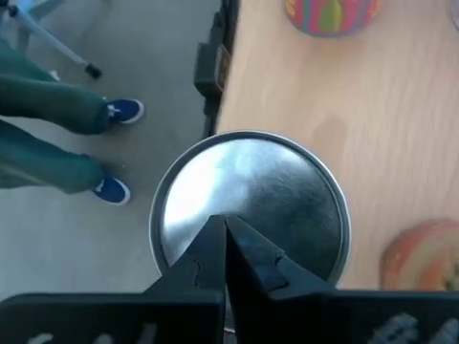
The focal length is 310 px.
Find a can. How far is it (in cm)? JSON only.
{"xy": [327, 18], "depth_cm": 17.6}
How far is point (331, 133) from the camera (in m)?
0.19
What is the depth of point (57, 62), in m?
1.50
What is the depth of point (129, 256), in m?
1.26
